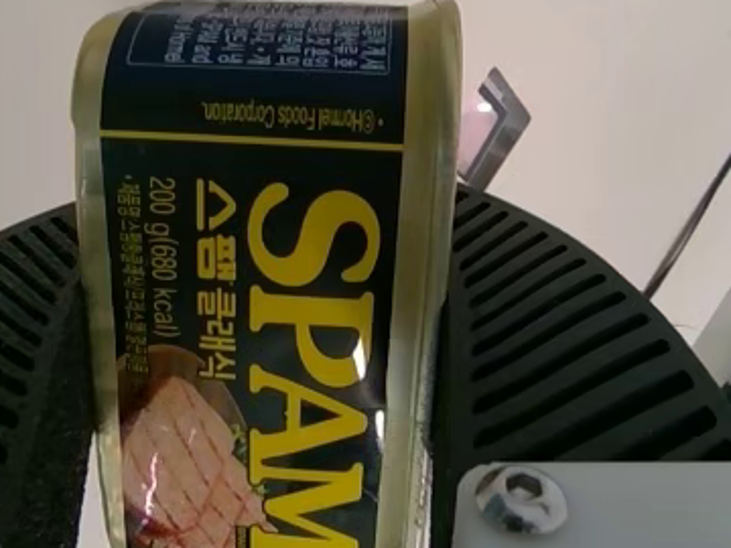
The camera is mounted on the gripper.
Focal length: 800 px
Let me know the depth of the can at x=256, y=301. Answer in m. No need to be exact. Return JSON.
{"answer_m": 0.10}
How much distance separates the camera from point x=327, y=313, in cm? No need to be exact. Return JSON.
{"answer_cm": 10}
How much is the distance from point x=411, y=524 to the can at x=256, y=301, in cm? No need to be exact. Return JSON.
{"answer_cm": 4}
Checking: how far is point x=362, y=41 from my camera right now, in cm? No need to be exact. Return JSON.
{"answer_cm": 10}
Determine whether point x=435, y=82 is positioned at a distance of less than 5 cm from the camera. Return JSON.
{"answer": false}
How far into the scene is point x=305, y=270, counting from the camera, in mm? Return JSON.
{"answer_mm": 102}
